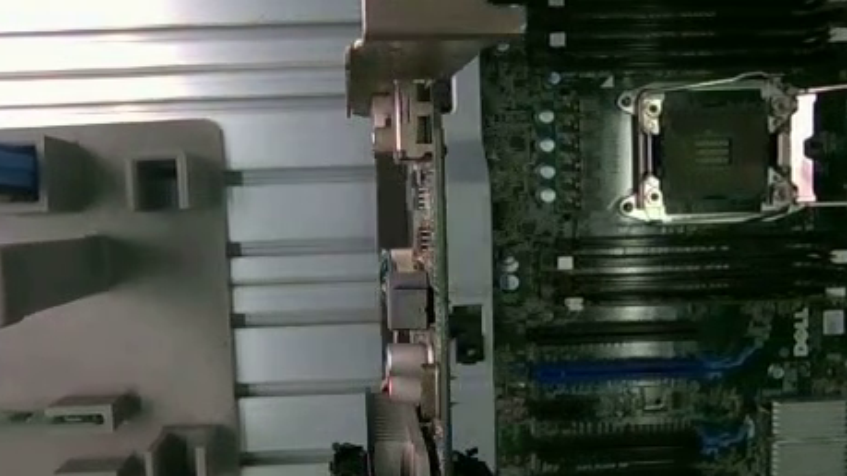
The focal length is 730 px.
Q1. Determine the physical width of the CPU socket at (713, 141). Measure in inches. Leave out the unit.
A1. 3.2

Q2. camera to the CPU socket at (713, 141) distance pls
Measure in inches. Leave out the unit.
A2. 15.1

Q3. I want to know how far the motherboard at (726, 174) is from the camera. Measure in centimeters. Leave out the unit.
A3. 38.5

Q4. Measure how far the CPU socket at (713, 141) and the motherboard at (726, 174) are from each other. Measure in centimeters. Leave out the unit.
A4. 1.9

